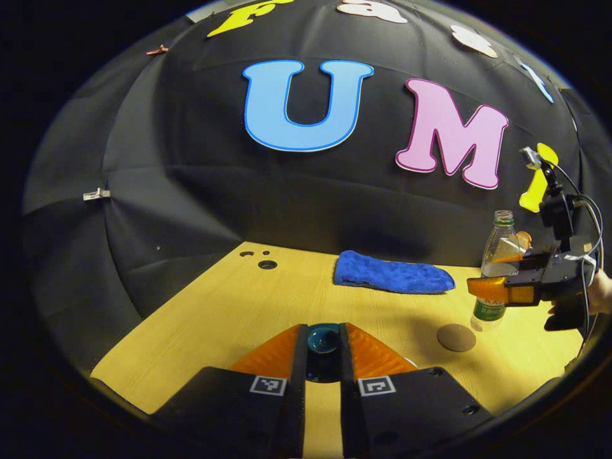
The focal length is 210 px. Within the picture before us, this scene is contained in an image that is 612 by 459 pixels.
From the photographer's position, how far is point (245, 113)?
43.6 centimetres

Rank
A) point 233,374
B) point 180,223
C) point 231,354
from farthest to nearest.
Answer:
point 180,223 > point 231,354 > point 233,374

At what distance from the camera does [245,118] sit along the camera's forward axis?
0.44 metres

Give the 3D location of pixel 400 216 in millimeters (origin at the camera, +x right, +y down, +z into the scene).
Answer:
(263, -43, 525)

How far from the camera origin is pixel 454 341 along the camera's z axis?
0.26 m

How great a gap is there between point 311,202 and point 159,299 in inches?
26.36

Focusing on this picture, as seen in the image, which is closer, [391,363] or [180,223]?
[391,363]

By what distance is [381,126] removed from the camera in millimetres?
419

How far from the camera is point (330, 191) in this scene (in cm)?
53.0

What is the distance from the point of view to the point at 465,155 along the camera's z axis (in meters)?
0.39

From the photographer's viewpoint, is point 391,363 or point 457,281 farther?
point 457,281

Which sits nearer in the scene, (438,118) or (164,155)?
(438,118)

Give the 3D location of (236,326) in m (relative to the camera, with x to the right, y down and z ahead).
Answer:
(-0.129, 0.197, 0.316)

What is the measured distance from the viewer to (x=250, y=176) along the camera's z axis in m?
0.54

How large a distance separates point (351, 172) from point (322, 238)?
0.800 ft

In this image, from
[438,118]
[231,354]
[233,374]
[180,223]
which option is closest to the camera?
[233,374]

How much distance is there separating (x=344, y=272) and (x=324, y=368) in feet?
1.37

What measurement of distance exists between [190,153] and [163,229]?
28.9cm

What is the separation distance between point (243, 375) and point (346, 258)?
0.54m

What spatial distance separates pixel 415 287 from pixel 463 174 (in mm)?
373

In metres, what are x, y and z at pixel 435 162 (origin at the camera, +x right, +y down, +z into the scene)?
(0.333, -0.203, 0.427)

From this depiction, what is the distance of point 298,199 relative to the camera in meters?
0.56

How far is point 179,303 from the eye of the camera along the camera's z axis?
0.34 metres
